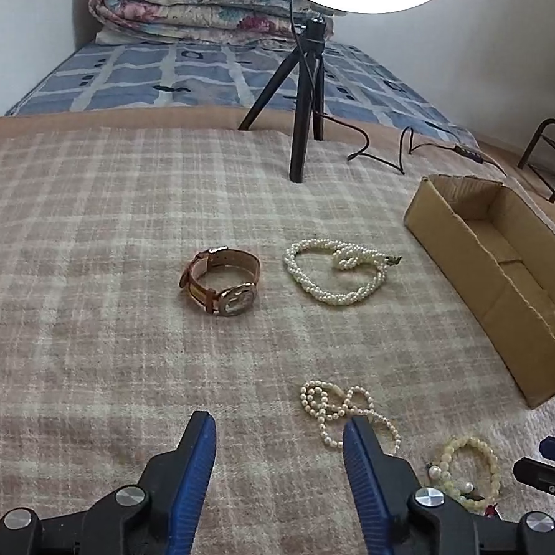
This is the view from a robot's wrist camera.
Q1. How wide is the brown leather watch from the gripper's point of view?
A: 4 inches B: 2 inches
A1. B

Q2. What's the camera depth reading for the tripod at pixel (307, 55)?
A: 14 inches B: 35 inches C: 54 inches D: 22 inches
A2. A

Q3. What's the distance from my viewpoint to the brown leather watch?
A: 19 inches B: 11 inches
A3. B

